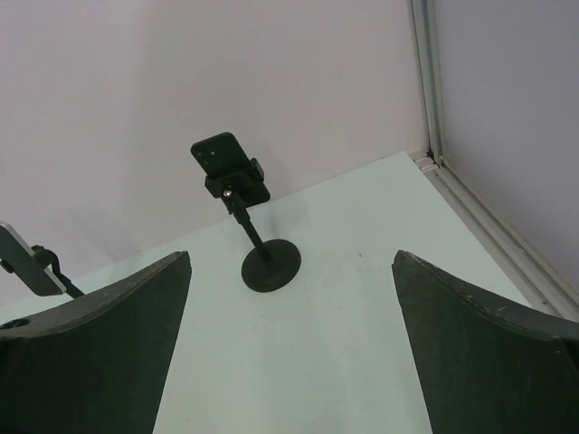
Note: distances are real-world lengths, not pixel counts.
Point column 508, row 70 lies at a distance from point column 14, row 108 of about 75.9 centimetres.
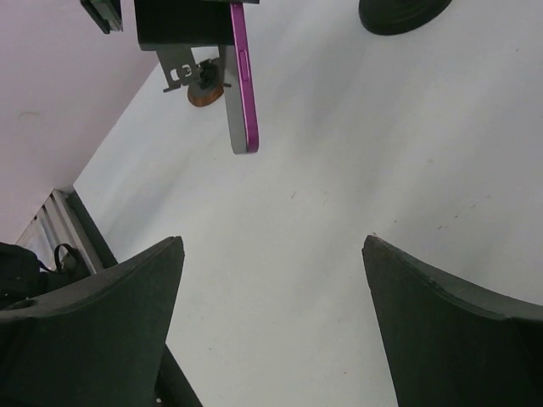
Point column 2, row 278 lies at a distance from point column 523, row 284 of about 53.5 centimetres.
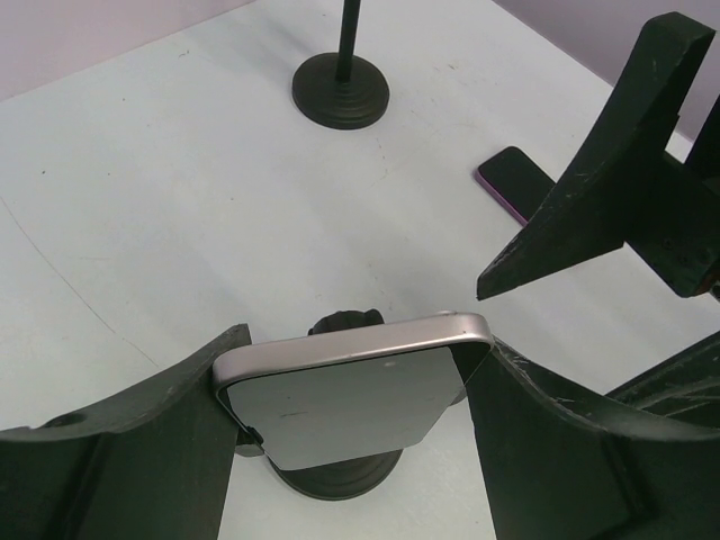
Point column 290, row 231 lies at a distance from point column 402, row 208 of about 11.7 centimetres.
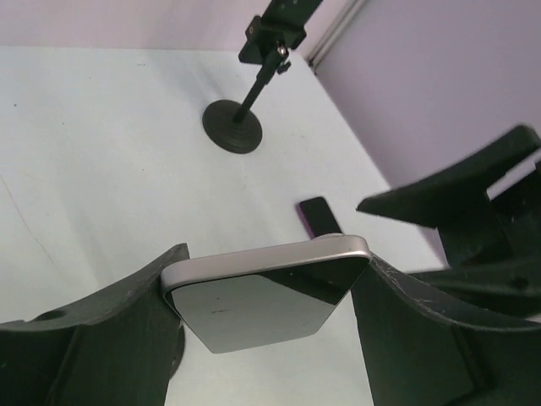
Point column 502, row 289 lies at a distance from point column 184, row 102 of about 53.1 centimetres.
